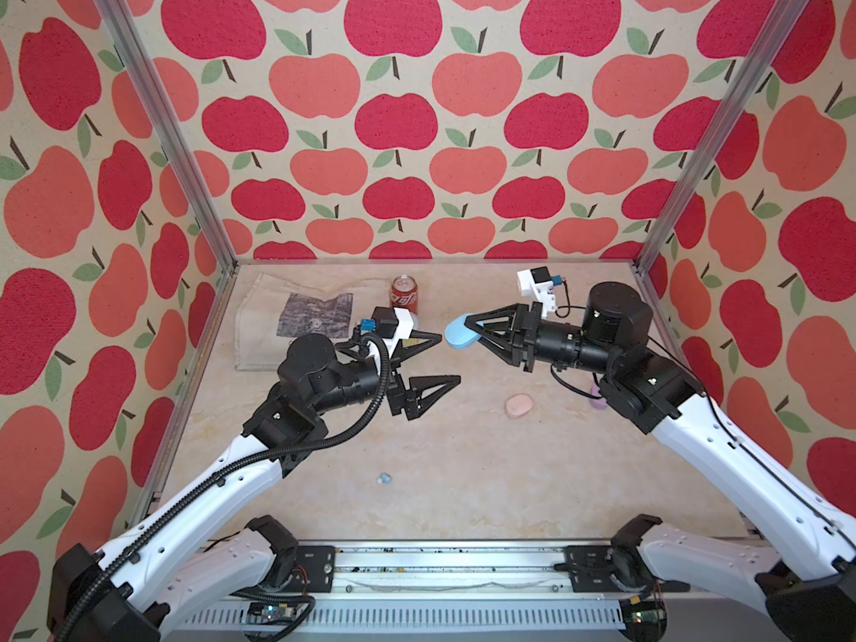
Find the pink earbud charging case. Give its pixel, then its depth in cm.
(516, 406), 92.8 cm
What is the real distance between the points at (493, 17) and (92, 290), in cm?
88.9
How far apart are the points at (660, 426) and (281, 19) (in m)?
0.927
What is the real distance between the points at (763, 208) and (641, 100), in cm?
33.0
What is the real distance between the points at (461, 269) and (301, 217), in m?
0.463
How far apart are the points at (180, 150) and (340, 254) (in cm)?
47.3
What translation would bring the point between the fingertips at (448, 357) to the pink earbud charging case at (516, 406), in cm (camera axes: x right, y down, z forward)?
17.1, 14.3, 30.3
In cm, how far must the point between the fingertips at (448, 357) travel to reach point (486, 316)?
7.9
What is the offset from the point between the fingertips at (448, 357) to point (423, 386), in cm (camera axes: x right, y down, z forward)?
-3.8, 2.9, -6.8
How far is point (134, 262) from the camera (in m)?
0.885
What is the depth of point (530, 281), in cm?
63.5
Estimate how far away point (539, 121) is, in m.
0.984
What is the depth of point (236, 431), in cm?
92.8
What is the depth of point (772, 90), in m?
0.835
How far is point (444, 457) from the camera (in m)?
0.885
